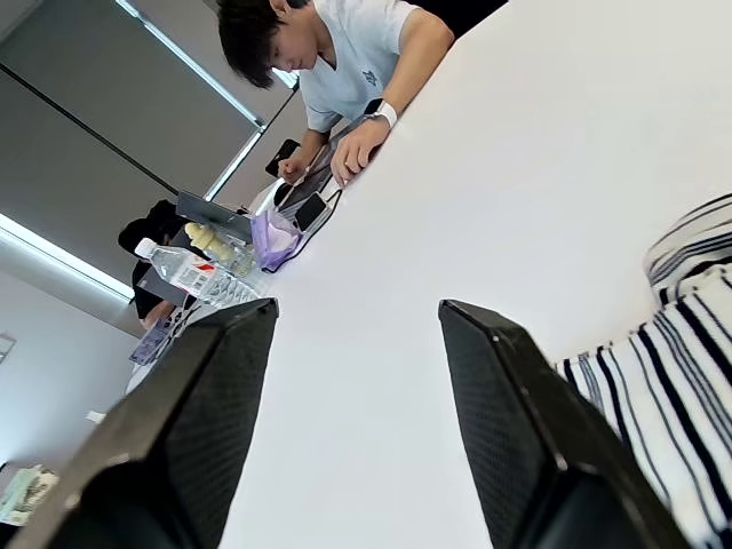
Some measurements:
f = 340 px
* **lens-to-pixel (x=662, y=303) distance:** 15.2cm
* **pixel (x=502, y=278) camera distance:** 23.3cm
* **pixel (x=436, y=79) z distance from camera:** 64.0cm
